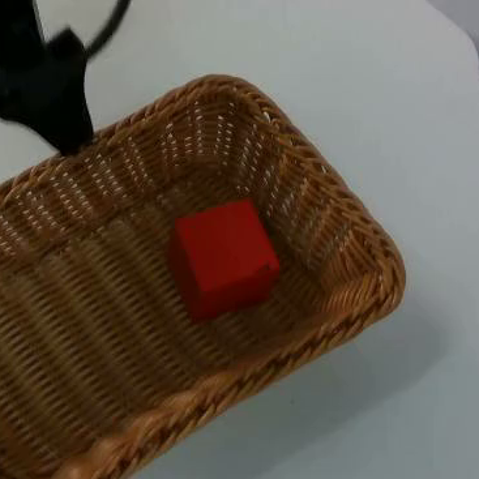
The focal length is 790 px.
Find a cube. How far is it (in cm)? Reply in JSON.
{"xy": [226, 256], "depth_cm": 46.8}
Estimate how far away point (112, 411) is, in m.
0.489
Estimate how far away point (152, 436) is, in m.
0.435
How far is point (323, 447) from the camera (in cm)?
49.2
